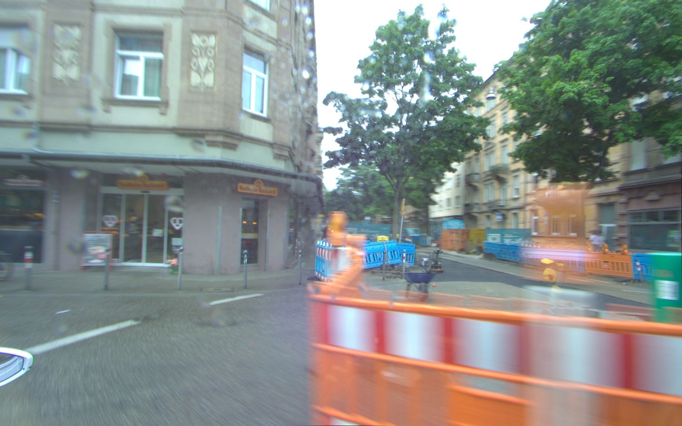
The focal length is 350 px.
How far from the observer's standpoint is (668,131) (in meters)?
13.5

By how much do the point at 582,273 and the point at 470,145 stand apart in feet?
24.6

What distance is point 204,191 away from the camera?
10.5 m

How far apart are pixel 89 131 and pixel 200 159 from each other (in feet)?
13.7

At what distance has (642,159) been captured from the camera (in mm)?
20533

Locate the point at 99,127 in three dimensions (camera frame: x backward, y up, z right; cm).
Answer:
(-1050, 266, -729)

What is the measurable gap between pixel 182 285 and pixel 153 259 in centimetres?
521

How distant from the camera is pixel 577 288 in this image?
35.2 ft

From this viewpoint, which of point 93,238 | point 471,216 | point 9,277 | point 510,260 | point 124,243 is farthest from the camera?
point 471,216

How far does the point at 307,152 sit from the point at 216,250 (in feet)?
49.1

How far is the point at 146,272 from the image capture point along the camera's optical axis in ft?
33.4

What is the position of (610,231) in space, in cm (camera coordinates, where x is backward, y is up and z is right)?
(-2276, -73, 1758)

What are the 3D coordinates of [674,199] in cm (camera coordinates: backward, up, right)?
(-1854, 103, 1769)

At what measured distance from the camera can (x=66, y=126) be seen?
33.9 feet

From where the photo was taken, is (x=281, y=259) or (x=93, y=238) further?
(x=281, y=259)

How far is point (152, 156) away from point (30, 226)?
4.08 metres

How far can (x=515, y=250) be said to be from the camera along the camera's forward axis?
20.6 meters

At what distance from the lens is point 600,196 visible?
2346cm

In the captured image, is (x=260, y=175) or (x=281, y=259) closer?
(x=260, y=175)

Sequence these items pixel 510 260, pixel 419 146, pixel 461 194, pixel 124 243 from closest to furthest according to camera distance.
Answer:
pixel 124 243, pixel 419 146, pixel 510 260, pixel 461 194

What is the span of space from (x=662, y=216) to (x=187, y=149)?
941 inches

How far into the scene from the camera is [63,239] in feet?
33.8

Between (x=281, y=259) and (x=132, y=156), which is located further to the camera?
(x=281, y=259)
